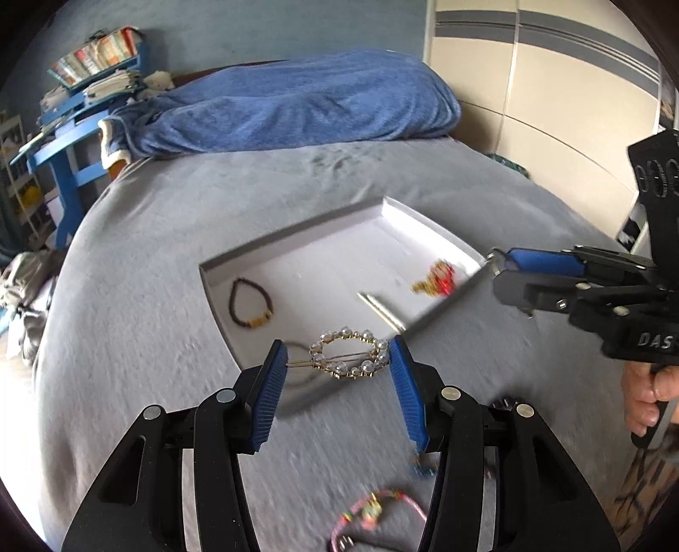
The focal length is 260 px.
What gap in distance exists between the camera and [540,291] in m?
0.099

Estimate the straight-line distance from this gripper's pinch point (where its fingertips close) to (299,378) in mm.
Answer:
102

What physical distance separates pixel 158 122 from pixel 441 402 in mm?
1019

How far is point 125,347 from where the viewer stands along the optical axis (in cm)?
20.9

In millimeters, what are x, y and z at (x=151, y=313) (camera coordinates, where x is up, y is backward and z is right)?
(-39, -249, -223)

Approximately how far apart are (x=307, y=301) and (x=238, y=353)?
0.093m

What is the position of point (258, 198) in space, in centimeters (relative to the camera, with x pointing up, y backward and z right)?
(15.3, -45.4, -15.2)

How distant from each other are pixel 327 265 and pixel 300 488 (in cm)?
24.5

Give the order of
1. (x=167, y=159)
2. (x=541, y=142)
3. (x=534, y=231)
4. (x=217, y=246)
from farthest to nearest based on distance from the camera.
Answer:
1. (x=541, y=142)
2. (x=167, y=159)
3. (x=534, y=231)
4. (x=217, y=246)

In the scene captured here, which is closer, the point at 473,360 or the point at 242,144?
the point at 473,360

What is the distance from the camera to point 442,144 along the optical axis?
2.798 feet

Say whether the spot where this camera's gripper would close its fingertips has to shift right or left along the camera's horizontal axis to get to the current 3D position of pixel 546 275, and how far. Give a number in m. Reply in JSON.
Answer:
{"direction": "right", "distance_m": 0.101}

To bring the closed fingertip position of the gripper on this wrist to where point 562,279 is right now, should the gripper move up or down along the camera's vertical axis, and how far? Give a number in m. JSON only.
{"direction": "up", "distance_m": 0.035}

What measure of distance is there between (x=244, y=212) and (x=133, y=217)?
0.847 feet

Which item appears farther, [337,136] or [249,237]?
[337,136]

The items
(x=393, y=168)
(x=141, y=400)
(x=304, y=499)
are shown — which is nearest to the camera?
(x=304, y=499)

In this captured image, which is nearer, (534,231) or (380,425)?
(380,425)

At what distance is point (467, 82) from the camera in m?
1.192

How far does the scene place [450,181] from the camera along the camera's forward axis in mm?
575

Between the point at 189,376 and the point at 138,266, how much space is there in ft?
0.718

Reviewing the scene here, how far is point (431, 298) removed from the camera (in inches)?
11.29

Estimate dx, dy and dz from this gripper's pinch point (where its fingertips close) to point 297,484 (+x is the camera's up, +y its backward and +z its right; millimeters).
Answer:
(-115, -17, -31)

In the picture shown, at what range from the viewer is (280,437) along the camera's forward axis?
175 mm

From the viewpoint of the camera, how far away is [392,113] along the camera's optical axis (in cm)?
79.5

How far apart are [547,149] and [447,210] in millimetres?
1126

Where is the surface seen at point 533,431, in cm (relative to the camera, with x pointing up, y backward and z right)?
(-4.4, -5.1, 5.6)

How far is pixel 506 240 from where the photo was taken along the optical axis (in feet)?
1.287
